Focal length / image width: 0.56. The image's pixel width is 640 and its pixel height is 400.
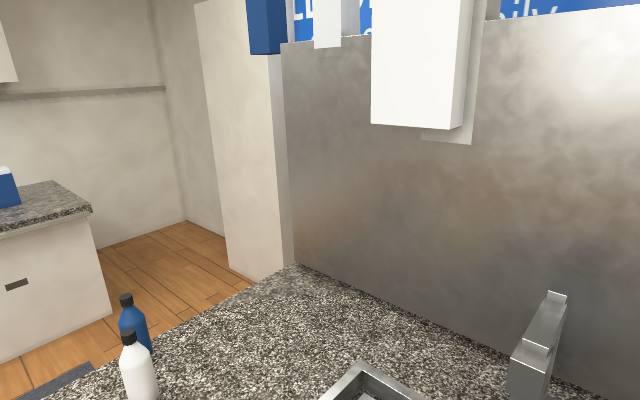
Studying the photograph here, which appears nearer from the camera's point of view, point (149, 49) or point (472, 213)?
point (472, 213)

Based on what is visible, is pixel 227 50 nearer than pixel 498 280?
No

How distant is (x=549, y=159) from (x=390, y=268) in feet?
1.999

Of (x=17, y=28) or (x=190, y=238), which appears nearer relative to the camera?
(x=17, y=28)

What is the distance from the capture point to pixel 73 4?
337.7 cm

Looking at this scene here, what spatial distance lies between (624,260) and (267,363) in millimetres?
951

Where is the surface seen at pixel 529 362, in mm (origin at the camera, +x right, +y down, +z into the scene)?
(366, 284, 636)

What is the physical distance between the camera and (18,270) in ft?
7.779

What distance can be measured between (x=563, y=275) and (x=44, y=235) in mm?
2889

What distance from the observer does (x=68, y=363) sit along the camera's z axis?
239.0cm

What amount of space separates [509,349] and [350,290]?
22.83 inches

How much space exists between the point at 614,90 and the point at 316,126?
2.777ft

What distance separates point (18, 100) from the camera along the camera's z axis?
10.580 ft

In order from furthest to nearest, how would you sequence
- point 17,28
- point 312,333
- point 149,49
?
point 149,49
point 17,28
point 312,333

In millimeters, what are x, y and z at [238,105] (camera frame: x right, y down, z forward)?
(-604, -700, 2701)

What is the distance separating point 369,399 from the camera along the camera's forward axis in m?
0.945

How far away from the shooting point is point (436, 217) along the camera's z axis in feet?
3.599

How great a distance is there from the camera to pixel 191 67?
3656mm

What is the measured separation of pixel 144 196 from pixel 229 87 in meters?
2.180

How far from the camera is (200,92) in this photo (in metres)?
3.670

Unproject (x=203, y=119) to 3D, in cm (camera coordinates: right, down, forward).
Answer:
(-120.5, -83.3, 377.0)

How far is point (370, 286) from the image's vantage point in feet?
4.466

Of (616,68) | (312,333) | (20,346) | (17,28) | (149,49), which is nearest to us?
(616,68)
